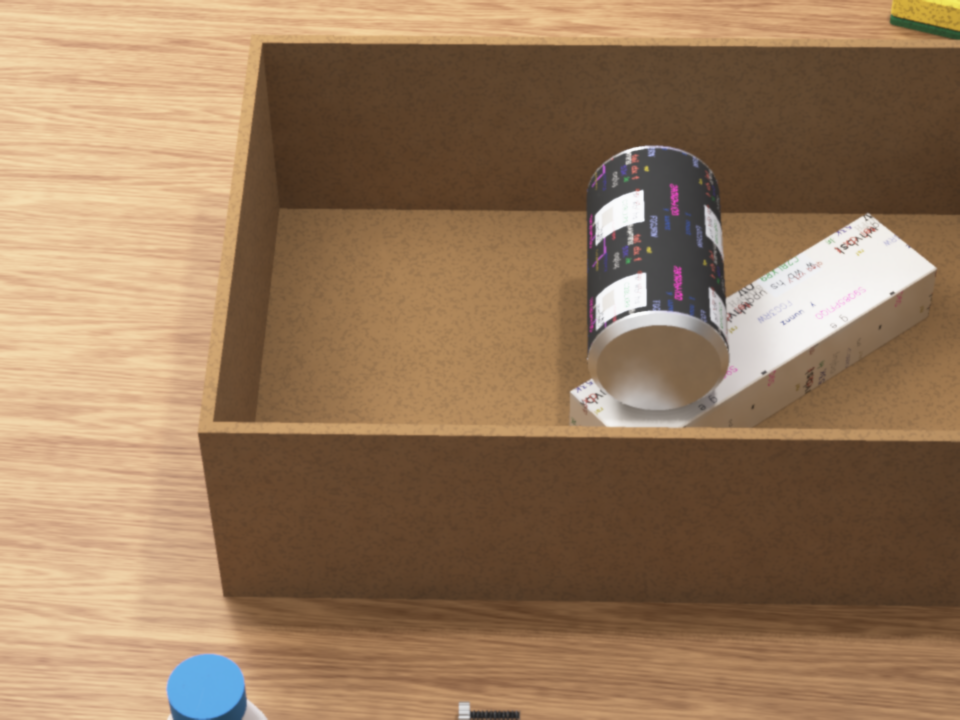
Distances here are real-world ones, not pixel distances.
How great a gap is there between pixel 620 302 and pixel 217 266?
25.8 cm

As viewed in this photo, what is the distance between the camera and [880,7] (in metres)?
1.398

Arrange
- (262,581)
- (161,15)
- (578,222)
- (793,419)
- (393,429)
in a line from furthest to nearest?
(161,15) → (578,222) → (793,419) → (262,581) → (393,429)

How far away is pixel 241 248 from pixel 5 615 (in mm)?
203

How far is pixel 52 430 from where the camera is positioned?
1193mm

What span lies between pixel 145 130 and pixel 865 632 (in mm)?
499

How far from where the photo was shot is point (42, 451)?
1.184 m

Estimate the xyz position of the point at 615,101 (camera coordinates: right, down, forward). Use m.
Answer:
(0.069, -0.132, 1.226)

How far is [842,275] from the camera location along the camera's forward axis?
1.202m

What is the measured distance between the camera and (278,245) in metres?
1.272

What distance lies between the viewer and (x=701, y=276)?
1.122 meters

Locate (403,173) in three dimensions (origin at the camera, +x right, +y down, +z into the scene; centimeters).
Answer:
(-4.0, -9.8, 126.8)

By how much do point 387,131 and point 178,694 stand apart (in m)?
0.411

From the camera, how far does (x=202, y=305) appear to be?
4.094 feet

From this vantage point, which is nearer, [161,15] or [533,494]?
[533,494]

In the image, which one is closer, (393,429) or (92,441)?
(393,429)

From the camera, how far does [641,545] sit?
1.086 metres

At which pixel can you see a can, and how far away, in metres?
(655,279), 1.112 metres
